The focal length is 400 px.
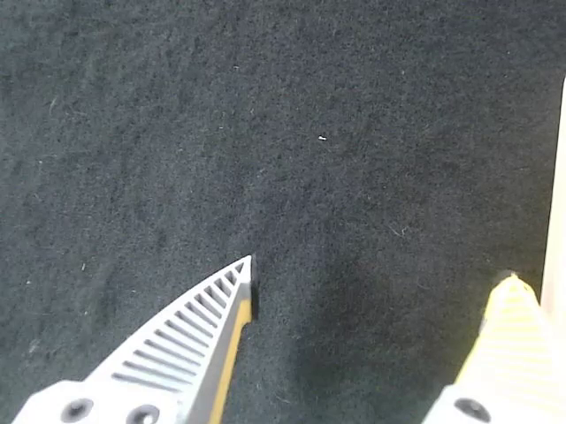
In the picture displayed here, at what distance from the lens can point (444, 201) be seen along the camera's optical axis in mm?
153

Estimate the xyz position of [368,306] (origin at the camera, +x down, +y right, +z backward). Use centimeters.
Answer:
(3.6, 3.4, -14.6)

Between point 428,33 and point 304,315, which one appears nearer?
point 304,315

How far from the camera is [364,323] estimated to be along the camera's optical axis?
0.145 metres

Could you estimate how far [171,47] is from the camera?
0.188m

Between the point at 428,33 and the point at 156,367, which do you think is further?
the point at 428,33

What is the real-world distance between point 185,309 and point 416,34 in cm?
14.9

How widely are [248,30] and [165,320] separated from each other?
0.139 m

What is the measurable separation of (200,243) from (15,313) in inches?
3.14

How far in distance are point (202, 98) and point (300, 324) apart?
0.105 m

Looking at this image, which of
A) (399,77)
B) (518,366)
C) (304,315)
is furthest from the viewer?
(399,77)

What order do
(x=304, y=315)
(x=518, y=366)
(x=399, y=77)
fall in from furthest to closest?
1. (x=399, y=77)
2. (x=304, y=315)
3. (x=518, y=366)

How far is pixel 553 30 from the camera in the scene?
0.168 m

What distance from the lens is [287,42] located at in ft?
0.596

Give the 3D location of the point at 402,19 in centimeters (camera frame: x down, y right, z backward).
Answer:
(-8.2, 5.7, -17.8)

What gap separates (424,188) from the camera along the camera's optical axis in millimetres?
156

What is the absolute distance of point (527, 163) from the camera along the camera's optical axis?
15.4cm

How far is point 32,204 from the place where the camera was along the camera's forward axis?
17.5 centimetres

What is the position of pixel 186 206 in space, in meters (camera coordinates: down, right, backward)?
(0.000, -0.036, -0.166)

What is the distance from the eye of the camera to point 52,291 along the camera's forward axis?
16.3 centimetres

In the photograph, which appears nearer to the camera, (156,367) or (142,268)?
(156,367)

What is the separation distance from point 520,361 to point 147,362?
82 millimetres

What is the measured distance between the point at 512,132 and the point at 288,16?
108 mm
